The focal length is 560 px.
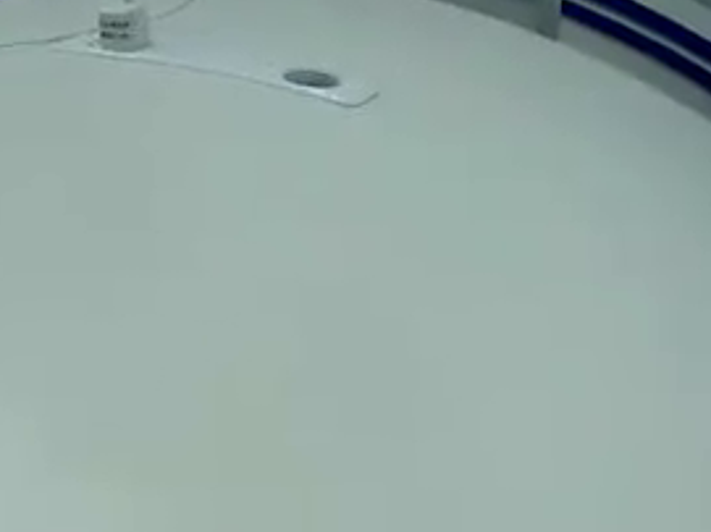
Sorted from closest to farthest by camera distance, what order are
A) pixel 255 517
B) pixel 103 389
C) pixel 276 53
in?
1. pixel 255 517
2. pixel 103 389
3. pixel 276 53

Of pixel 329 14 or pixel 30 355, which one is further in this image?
pixel 329 14

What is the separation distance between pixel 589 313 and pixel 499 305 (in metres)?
0.05

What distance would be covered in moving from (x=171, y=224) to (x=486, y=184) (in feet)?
0.57

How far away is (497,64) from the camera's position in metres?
0.55

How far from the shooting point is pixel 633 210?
0.34m

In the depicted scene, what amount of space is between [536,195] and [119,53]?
1.103 feet

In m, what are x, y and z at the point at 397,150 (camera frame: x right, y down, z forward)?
(0.027, -0.067, 0.319)

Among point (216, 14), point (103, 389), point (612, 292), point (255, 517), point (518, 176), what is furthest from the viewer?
point (216, 14)

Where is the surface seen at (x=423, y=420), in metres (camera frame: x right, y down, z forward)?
(0.023, 0.047, 0.169)

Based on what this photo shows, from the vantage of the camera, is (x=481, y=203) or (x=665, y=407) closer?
(x=665, y=407)

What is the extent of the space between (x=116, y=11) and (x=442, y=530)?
433 mm

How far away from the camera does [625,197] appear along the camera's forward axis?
1.156 feet

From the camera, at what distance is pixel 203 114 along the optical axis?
32.2 centimetres

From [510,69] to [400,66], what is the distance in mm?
157

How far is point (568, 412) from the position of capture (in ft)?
0.61

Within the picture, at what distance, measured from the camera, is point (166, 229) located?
22.2 cm

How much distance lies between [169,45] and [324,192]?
27.1cm

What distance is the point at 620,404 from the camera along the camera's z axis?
0.20 meters

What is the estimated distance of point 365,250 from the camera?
0.23m

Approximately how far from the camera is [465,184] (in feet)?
0.99

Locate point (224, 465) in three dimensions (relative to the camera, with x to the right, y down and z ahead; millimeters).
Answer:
(-35, 55, 142)

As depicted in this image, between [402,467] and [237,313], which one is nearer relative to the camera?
[402,467]
